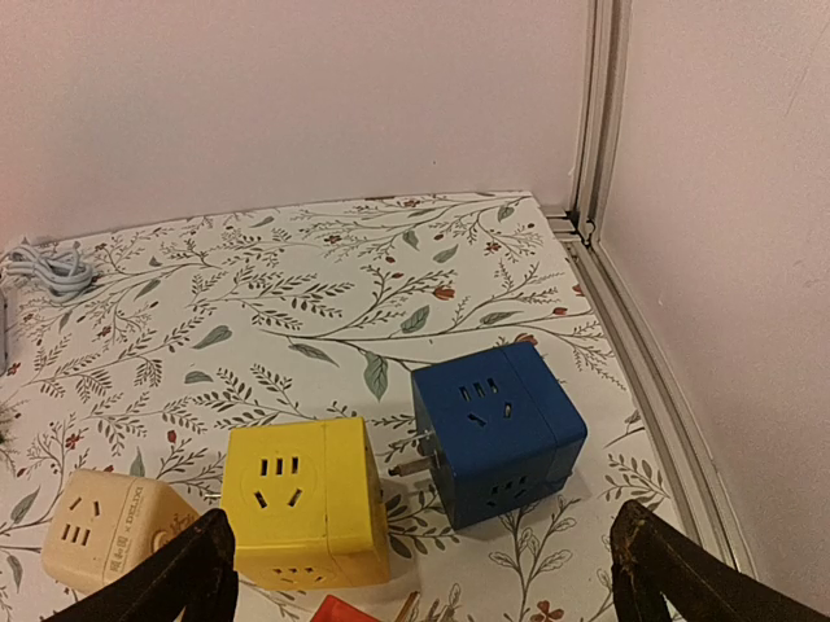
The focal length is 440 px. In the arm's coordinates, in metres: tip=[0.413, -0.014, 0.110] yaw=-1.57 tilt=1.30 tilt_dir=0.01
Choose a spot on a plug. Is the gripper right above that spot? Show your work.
Plug: at (301, 485)
Spot straight below the gripper: (433, 614)
Gap right in the picture ~ -0.046 m
Gap up in the picture ~ 0.037 m
Picture right, in the arm's axes = (cos(yaw), sin(yaw)) = (cos(-1.57), sin(-1.57)) = (0.001, -1.000)
Picture up, in the arm's axes = (-sin(yaw), cos(yaw)) = (1.000, 0.001)
Move = gap right * picture right + gap up * picture up = -0.046 * (0.001, -1.000) + 0.037 * (1.000, 0.001) = (0.037, 0.046) m
New position = tip + move = (0.413, -0.014) + (0.037, 0.046) = (0.450, 0.032) m
Distance to move = sqrt(0.037**2 + 0.046**2) = 0.059 m
Lined up (within 0.02 m)? 0.059 >= 0.02, so no
